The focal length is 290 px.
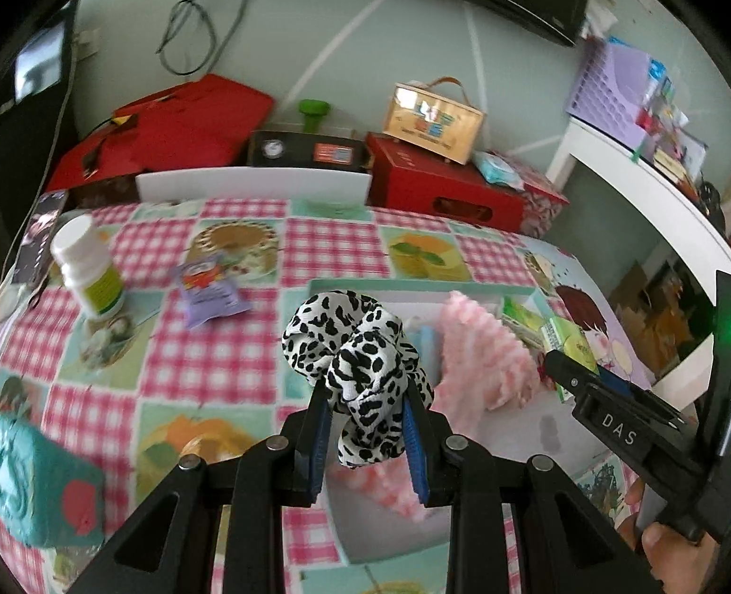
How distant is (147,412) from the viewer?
168mm

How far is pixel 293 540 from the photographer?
0.137 m

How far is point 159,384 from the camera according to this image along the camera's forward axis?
7.34 inches

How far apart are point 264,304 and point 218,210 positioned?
0.608 ft

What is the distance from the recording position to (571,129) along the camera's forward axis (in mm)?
569

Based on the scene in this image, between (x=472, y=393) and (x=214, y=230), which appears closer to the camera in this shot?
(x=472, y=393)

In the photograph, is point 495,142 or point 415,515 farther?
point 495,142

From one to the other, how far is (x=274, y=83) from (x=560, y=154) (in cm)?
79.1

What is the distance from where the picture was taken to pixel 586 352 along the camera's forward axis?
0.527ft

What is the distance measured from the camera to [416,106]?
519 millimetres

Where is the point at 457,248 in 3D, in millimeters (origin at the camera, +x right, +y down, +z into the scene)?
(132, -71, 402)

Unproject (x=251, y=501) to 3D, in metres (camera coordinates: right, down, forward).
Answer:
(-0.026, 0.045, 0.049)

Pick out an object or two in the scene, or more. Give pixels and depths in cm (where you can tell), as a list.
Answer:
- black-and-white leopard-print scrunchie (350, 339): 11.1 cm
- teal box (28, 490)
- small wooden case (432, 122): 53.0 cm
- white pill bottle (88, 270)
- pink fluffy cloth (481, 358): 22.1 cm
- teal-rimmed white tray (411, 287): 29.2 cm

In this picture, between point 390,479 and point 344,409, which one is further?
point 390,479

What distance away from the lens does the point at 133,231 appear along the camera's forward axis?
0.292 metres

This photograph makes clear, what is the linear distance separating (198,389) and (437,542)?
0.218 metres

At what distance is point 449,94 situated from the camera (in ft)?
1.859

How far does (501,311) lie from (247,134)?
444 mm
